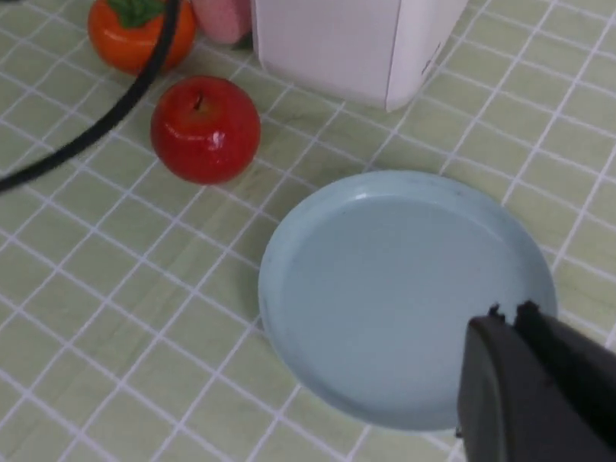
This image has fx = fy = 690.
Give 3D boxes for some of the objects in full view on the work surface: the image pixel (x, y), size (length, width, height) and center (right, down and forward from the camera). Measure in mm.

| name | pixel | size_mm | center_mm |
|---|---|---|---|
| red apple | [204, 129] | [75, 60, 74] | [-72, -63, 505] |

